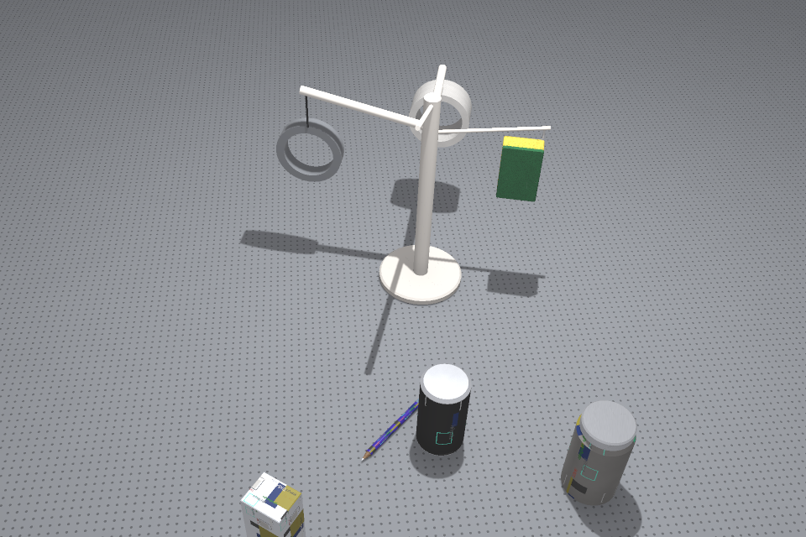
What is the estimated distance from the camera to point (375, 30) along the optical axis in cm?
199.5

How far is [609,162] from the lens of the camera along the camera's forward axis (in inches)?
63.44

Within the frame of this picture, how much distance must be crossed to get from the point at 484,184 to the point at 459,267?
25.9 centimetres

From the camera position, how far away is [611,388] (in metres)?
1.183

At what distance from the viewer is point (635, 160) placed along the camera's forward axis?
1.619 metres

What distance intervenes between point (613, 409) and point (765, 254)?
61.3 centimetres

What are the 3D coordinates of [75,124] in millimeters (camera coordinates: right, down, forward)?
(-672, -295, 1641)

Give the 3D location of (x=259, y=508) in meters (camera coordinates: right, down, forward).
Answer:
(-0.145, 0.243, 0.809)

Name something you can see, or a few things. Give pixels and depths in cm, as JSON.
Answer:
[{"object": "can", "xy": [442, 409], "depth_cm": 101.2}, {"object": "pen", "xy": [390, 430], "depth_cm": 110.2}]

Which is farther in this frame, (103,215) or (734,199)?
(734,199)

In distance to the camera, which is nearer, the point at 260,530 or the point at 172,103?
the point at 260,530

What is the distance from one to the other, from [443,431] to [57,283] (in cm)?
69.4

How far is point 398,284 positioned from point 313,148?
44.0 centimetres

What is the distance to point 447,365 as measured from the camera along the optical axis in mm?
1045

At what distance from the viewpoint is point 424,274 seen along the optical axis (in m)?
1.327

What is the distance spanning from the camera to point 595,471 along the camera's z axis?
3.222 feet

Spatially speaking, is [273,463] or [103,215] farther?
[103,215]

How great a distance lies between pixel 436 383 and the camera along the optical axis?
1023mm
